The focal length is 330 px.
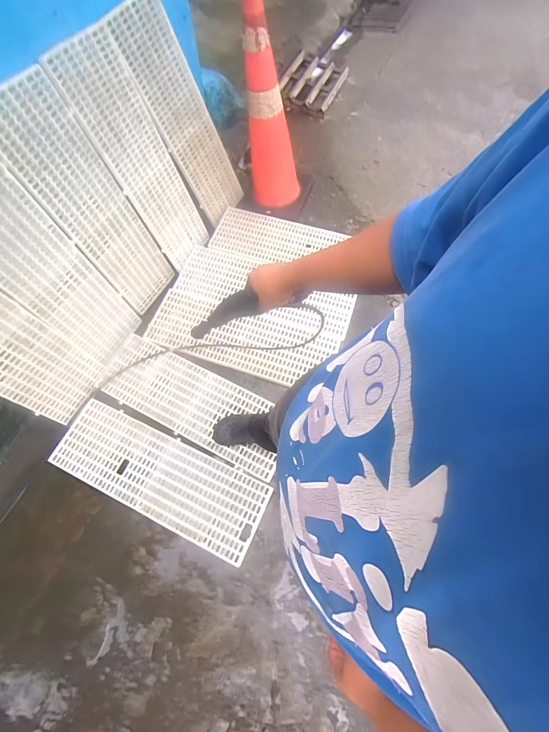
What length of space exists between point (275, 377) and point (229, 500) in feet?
1.840

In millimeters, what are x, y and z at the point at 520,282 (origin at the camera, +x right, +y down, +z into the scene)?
(110, -37, 146)

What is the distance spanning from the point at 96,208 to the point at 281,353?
0.981 m

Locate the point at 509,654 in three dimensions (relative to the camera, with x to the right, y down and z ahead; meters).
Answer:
(0.099, 0.121, 0.138)

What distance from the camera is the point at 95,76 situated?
119.2cm

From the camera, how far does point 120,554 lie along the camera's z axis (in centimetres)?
125.3

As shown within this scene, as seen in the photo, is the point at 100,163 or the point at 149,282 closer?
the point at 100,163

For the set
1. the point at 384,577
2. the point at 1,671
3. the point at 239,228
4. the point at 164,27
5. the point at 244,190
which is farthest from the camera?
the point at 244,190

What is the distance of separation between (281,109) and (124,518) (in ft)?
6.291

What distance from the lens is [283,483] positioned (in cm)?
36.7

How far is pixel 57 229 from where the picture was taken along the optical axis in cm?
125.0

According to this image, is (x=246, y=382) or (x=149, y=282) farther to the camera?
(x=149, y=282)

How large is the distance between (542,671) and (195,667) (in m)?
1.409

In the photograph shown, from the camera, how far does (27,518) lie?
51.33 inches

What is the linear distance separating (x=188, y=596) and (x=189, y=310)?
3.991ft

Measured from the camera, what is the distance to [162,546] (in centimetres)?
125.0

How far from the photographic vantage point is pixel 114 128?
51.02 inches

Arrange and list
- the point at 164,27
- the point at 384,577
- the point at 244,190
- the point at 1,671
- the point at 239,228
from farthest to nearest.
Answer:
the point at 244,190, the point at 239,228, the point at 164,27, the point at 1,671, the point at 384,577

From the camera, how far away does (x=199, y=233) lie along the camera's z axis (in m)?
1.815

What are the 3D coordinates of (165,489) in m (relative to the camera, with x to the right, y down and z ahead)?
(-0.436, 0.495, 1.310)

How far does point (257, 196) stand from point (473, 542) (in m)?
2.152

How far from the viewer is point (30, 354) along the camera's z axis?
1278mm
